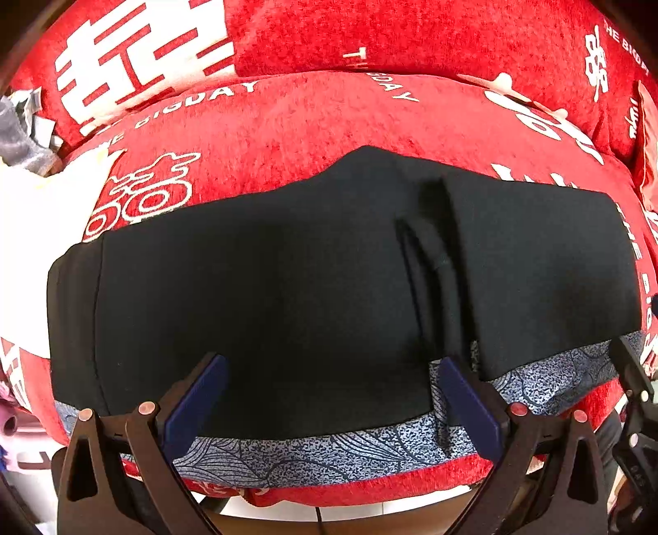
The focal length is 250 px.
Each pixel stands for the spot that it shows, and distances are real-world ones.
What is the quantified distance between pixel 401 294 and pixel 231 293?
0.313 feet

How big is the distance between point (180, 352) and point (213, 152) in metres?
0.211

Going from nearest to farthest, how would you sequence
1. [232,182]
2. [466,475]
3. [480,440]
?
[480,440] → [466,475] → [232,182]

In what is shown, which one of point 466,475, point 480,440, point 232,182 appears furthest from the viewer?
point 232,182

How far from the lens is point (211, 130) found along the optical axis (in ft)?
0.794

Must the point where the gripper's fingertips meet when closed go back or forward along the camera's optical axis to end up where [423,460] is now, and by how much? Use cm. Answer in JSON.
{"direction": "back", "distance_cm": 2.2}

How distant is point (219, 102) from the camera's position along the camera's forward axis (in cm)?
25.6

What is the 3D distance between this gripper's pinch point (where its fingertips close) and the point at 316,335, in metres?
0.009

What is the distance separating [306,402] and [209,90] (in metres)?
0.401

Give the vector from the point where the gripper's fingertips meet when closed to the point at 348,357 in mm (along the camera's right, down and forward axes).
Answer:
(9, 6, -4)

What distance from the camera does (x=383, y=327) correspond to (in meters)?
0.130

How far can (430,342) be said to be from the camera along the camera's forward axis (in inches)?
4.89

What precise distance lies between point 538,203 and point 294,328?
0.178 meters

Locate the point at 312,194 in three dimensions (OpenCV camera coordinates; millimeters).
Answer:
(-12, -55, 157)

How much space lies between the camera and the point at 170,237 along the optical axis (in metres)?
0.144

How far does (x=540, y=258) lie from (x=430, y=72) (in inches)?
13.94

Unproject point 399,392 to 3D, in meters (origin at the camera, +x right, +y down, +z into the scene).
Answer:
(0.036, 0.059, 0.120)

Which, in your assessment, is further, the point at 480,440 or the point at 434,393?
the point at 434,393

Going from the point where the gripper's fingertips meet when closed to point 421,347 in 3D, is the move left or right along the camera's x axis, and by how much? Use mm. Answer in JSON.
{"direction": "right", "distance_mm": 48}

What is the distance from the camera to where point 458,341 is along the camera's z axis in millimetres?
117

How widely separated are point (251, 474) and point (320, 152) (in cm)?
24.9

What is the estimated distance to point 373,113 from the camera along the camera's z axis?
22.9 cm

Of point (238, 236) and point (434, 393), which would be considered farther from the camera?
point (238, 236)

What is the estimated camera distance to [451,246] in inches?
4.99

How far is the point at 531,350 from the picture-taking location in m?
0.106

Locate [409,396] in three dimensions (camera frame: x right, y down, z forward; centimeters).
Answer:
(4.1, 6.1, 11.9)

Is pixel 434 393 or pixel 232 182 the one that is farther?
pixel 232 182
